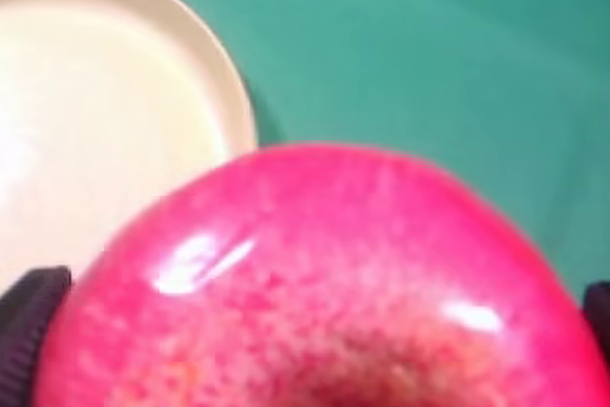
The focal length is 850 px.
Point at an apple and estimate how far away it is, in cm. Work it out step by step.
Position in the image: (319, 338)
Opposite edges: (47, 336), (591, 336)
Size in pixels = 591 − 47 = 544 px
True size ≈ 6.0 cm
Distance from the camera = focal length × true size / size in pixels = 850 × 6.0 / 544 = 9.4 cm
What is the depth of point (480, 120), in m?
0.329
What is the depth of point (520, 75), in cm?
33.9
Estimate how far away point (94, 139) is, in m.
0.322
